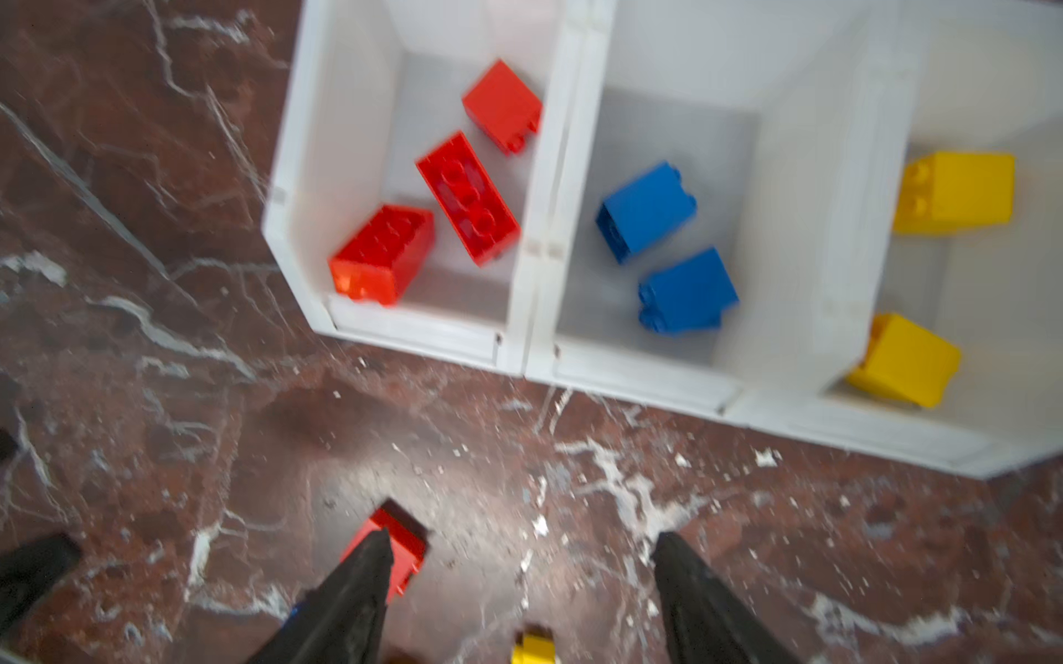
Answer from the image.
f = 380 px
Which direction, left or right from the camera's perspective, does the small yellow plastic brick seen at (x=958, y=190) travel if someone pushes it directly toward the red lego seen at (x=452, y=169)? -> left
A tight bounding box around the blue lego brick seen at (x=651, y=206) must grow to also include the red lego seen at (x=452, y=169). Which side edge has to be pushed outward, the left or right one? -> left
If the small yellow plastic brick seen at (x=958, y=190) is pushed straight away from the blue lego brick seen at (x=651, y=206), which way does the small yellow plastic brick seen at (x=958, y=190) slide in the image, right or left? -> right
